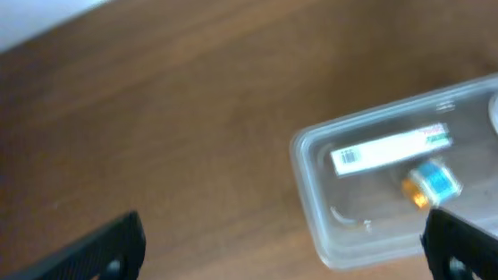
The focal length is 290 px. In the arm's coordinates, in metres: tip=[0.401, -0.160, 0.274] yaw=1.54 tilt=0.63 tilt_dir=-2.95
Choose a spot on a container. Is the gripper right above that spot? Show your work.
Container: at (367, 221)
Going straight down, the gripper lands at: (321, 183)
Error right in the image ≈ 0.055 m
Error up in the image ≈ -0.045 m
Image right, in the arm's axes = (cos(yaw), sin(yaw)) = (cos(1.54), sin(1.54)) = (0.031, 1.000)
Image up, in the arm's axes = (-sin(yaw), cos(yaw)) = (-1.000, 0.031)
Move = error right * image right + error up * image up = 0.055 * (0.031, 1.000) + (-0.045) * (-1.000, 0.031) = (0.047, 0.054) m
New position = tip + move = (0.401, -0.160) + (0.047, 0.054) = (0.448, -0.106) m
Length of the move = sqrt(0.047^2 + 0.054^2) = 0.072 m
Lined up (within 0.02 m)? 0.072 >= 0.02, so no
